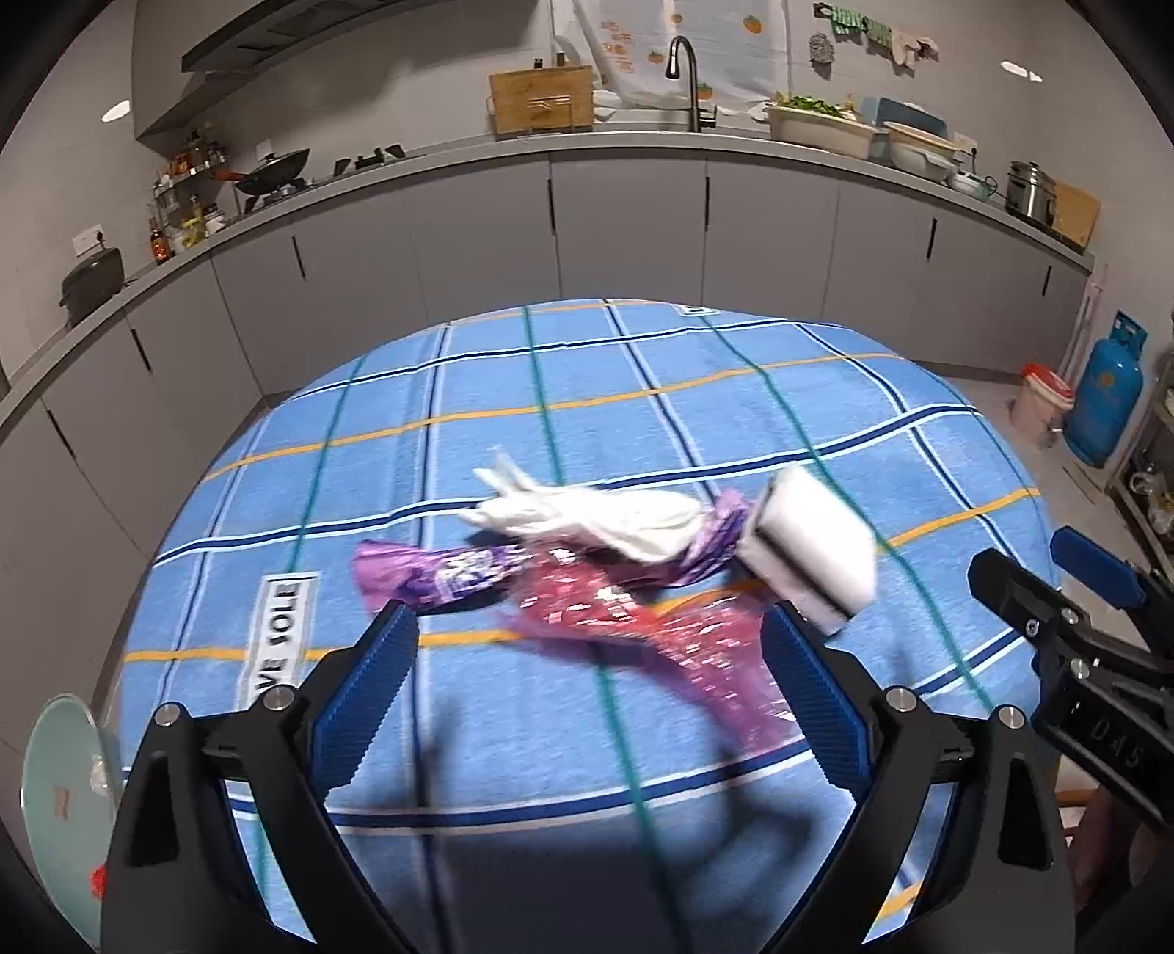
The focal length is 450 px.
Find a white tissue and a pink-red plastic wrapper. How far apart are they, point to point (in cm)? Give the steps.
White tissue: pixel (646, 525), depth ≈ 18.0 cm
Pink-red plastic wrapper: pixel (703, 650), depth ≈ 14.9 cm
Offset across the image ≈ 4.6 cm
Depth offset = 18.0 − 14.9 = 3.1 cm
Total distance = √(offset across the image² + depth offset²) = √(4.6² + 3.1²) = 5.5 cm
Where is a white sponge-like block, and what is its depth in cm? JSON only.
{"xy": [805, 541], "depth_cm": 15.8}
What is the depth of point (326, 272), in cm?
115.1
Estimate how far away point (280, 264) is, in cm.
110.4
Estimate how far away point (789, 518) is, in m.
0.16
